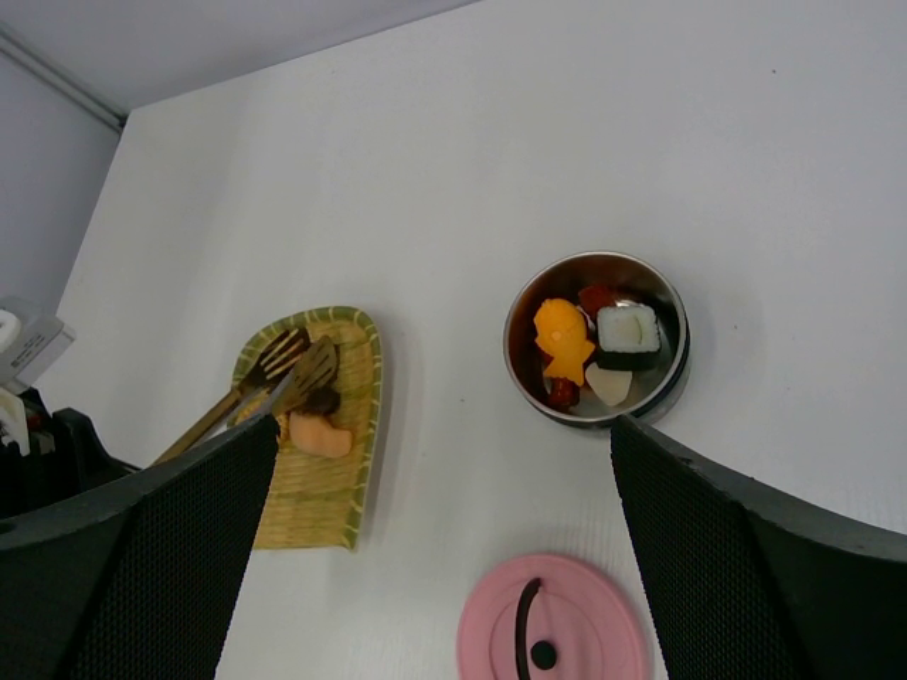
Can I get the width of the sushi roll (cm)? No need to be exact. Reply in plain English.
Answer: About 4 cm.
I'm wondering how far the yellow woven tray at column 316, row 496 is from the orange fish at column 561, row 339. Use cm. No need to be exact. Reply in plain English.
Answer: Just about 24 cm.
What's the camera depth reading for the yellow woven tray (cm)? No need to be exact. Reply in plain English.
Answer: That's 46 cm.
